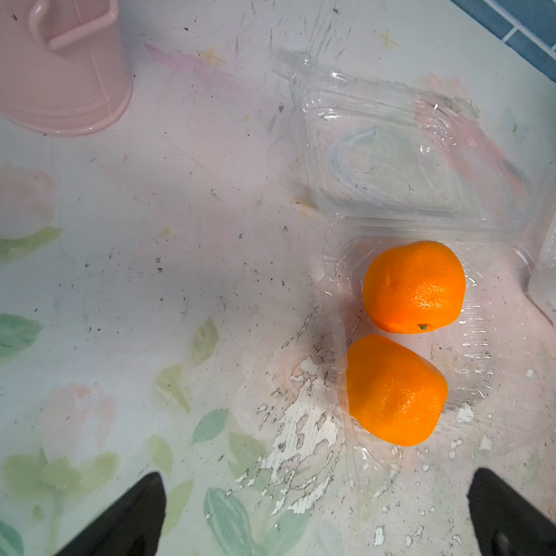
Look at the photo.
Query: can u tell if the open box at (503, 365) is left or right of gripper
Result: right
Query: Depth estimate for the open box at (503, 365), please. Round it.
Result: 13 inches
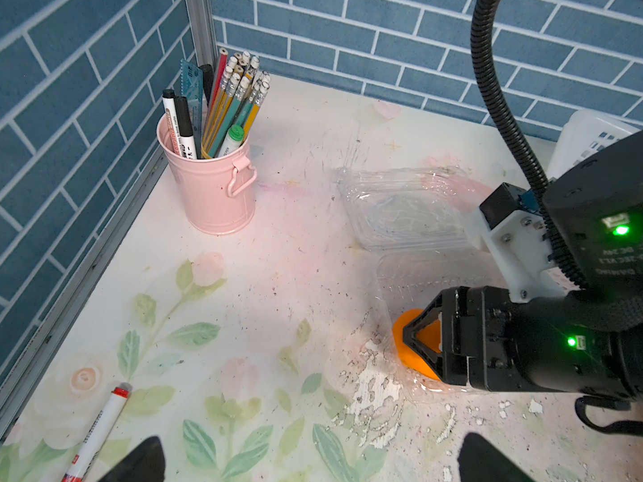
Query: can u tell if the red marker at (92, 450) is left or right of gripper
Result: left
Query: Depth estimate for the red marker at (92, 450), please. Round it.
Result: 11 inches
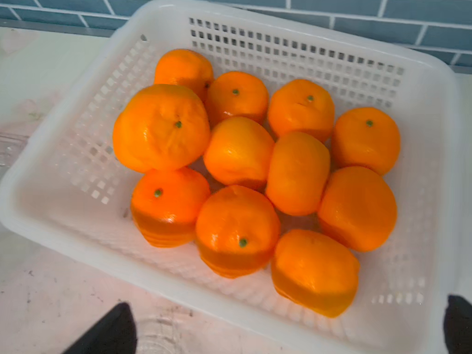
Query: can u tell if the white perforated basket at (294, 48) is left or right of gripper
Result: right
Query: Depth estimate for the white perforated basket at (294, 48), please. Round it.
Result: 14 inches
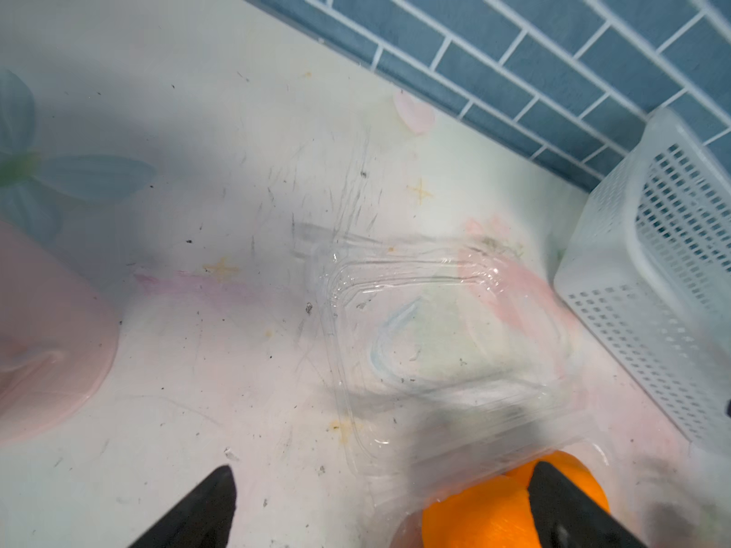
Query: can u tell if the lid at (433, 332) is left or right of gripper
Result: right
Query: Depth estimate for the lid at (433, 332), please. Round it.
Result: 11 inches
